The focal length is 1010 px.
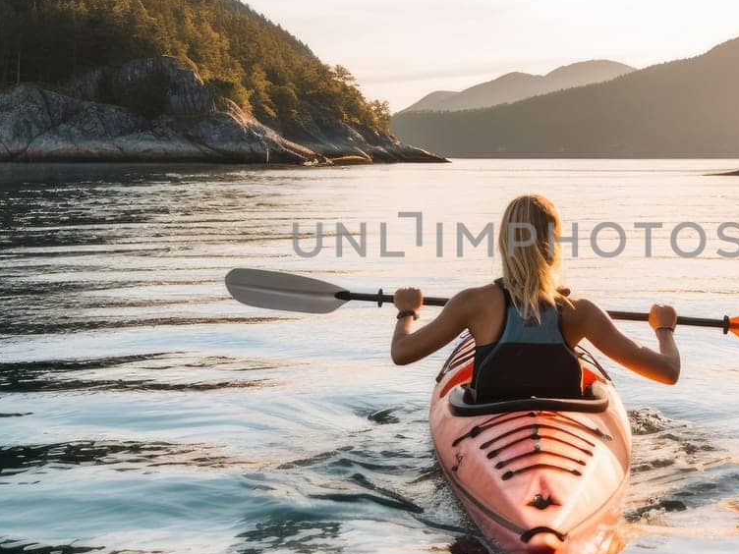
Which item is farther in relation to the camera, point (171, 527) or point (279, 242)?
point (279, 242)

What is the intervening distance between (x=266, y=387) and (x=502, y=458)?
4.81 metres

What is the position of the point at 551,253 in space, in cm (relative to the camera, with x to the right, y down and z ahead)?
(107, -13, 582)

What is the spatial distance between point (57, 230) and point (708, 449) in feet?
69.4

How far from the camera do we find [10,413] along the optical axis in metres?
8.85

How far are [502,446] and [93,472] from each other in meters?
3.07

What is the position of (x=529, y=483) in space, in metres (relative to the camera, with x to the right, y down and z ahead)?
(0.78, 1.01, 4.91)

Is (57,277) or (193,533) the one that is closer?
(193,533)

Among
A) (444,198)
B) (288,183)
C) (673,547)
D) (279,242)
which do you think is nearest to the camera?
(673,547)

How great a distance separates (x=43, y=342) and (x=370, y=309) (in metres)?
4.95

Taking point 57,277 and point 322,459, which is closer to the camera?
point 322,459

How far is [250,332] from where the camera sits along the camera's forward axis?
12.9 metres

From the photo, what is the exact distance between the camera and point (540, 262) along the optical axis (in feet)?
18.6

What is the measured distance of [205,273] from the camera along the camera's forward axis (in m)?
18.0

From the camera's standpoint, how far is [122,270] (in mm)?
18262

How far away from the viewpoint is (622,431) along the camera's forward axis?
6.23 metres

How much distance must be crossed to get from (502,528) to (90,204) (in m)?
32.7

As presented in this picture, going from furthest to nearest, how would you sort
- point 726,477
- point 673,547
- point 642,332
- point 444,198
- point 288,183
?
point 288,183, point 444,198, point 642,332, point 726,477, point 673,547

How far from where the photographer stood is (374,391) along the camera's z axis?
385 inches

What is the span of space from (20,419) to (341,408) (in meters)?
2.57

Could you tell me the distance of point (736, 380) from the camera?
9862 mm

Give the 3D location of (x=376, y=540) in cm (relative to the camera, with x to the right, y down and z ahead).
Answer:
(5, 146, 571)

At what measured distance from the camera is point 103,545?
5753 mm
